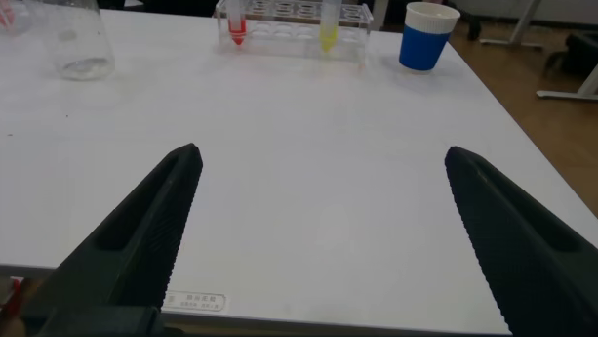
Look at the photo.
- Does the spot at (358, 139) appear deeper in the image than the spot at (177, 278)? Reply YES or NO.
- YES
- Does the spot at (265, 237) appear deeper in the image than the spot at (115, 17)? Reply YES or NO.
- NO
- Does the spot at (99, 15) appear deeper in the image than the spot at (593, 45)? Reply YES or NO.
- NO
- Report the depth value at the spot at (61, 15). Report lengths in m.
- Approximately 0.37 m.
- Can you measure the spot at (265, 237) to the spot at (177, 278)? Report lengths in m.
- Roughly 0.07 m in a straight line.
